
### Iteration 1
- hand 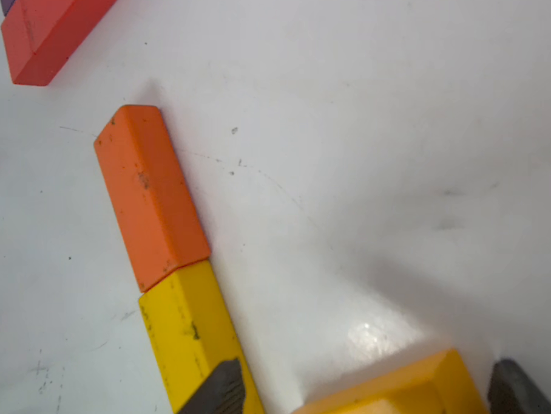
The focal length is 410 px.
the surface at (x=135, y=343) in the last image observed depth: 206 mm

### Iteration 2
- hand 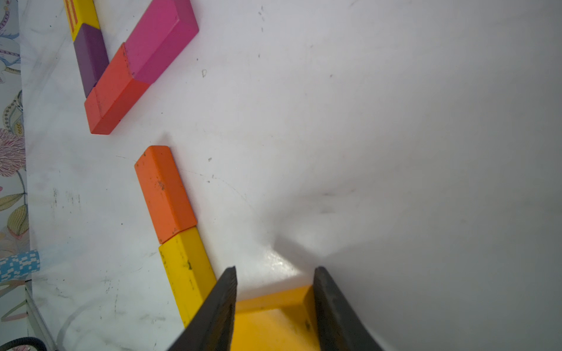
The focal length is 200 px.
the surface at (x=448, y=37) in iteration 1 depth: 87 mm
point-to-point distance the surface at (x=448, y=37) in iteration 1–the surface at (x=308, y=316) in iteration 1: 87 mm

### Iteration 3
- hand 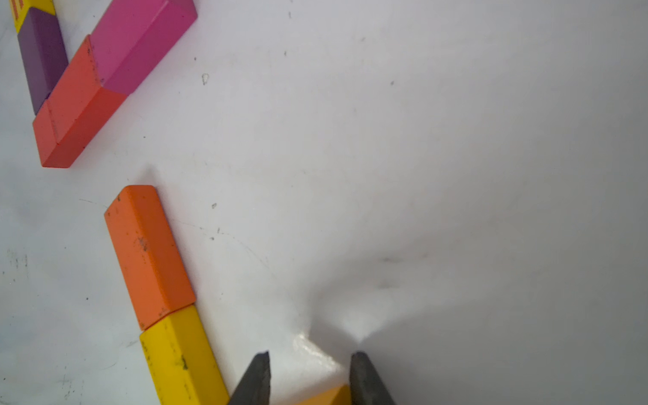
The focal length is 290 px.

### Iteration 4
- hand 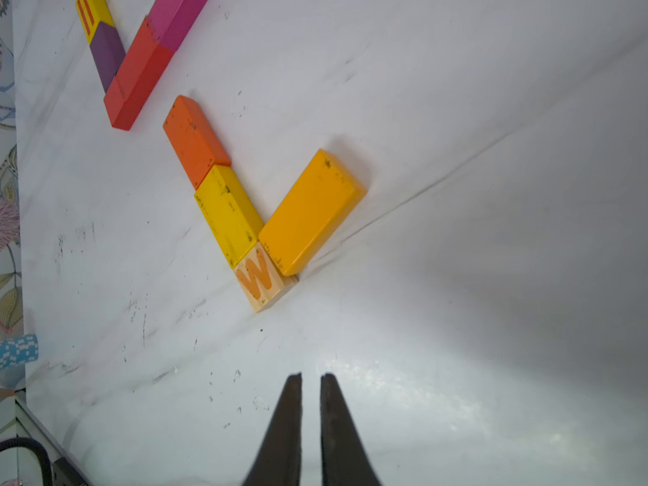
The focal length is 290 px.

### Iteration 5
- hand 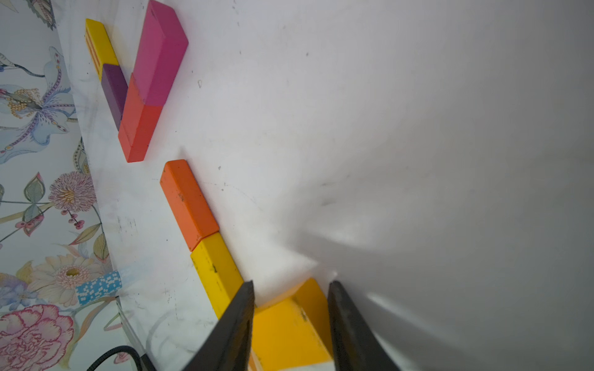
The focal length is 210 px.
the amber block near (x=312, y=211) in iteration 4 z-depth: 143 mm
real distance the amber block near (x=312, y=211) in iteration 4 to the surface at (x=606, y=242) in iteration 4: 111 mm
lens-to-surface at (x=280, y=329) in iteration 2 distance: 93 mm
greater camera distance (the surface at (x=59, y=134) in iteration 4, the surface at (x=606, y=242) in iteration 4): The surface at (x=59, y=134) in iteration 4
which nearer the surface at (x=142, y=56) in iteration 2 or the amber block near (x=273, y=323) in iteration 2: The amber block near (x=273, y=323) in iteration 2
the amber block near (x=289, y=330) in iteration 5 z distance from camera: 97 mm
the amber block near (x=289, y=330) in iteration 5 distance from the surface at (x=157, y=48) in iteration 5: 164 mm
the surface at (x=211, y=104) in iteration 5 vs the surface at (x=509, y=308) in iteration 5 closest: The surface at (x=509, y=308) in iteration 5
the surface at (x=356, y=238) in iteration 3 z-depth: 95 mm
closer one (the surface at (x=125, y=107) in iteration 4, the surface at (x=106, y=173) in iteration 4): The surface at (x=125, y=107) in iteration 4
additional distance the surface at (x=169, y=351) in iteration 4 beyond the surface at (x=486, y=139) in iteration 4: 119 mm
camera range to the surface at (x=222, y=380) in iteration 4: 207 mm
